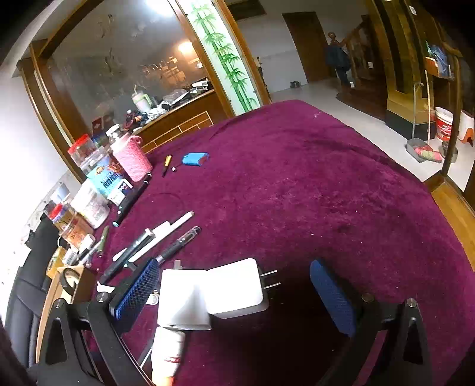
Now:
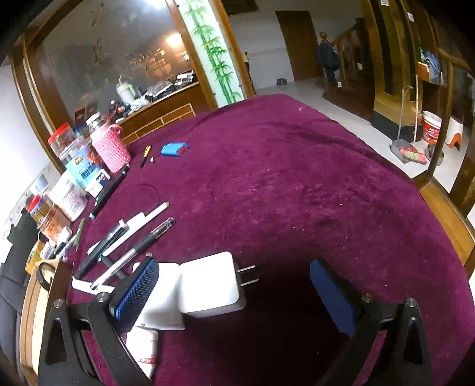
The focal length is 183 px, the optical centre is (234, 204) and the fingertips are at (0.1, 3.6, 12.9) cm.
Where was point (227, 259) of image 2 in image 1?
[252, 264]
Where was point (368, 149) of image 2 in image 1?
[382, 155]
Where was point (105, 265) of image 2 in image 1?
[132, 270]
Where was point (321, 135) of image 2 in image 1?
[336, 143]
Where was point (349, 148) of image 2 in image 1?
[364, 155]
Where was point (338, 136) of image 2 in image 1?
[353, 143]
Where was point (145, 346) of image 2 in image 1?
[172, 346]
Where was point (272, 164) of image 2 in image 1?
[291, 173]
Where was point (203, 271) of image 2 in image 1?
[228, 275]
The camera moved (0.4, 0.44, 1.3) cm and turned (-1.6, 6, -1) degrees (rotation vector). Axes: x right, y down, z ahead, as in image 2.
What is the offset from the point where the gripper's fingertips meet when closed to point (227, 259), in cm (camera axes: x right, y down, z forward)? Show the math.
Match in image 1: (252, 264)
Lens distortion: small
Without the rotation = (252, 264) rotated by (1.6, -6, 1) degrees = (232, 258)
Disparity in x = 232 − 227 = 5 px, too small to triangulate
Depth by eye ≈ 13.8 cm
Right of the camera = (x − centre x) × depth ÷ focal length = (227 − 234) × 13.8 ÷ 183 = -0.5 cm
Down from the camera = (y − centre y) × depth ÷ focal length = (259 − 204) × 13.8 ÷ 183 = 4.1 cm
From the fingertips = (right, down, depth) − fingertips = (-0.5, 4.1, 13.8) − (0.1, 3.6, 12.9) = (-0.6, 0.5, 0.9) cm
Between the fingers? maybe
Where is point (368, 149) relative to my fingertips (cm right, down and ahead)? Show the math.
Match in image 1: (382, 155)
Lens distortion: too large to triangulate
Depth by eye ≈ 19.2 cm
Right of the camera ≈ 18.4 cm
Down from the camera ≈ -7.6 cm
From the fingertips = (right, down, depth) − fingertips = (18.4, -7.6, 19.2) − (0.1, 3.6, 12.9) = (18.3, -11.2, 6.3) cm
Between the fingers? no
